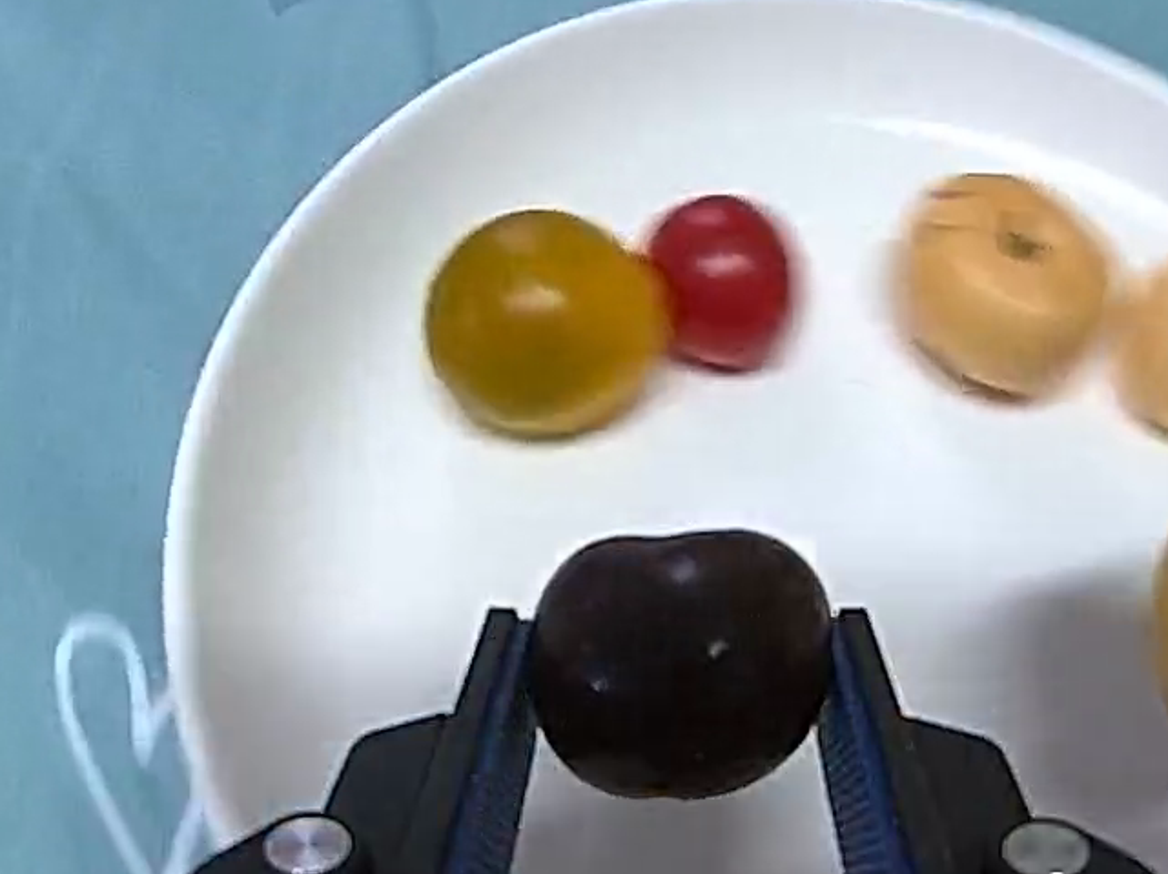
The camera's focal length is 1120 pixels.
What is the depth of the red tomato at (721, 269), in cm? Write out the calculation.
Physical size ≈ 3.3 cm
Edge pixels: (703, 197), (748, 368)
Size in pixels = √((748 - 703)² + (368 - 197)²) = 177 px
Distance from the camera = focal length · physical size / size in pixels = 1120 · 3.3 / 177 = 20.9 cm
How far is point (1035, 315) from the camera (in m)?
0.20
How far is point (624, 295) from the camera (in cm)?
19.0
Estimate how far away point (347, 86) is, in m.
0.26
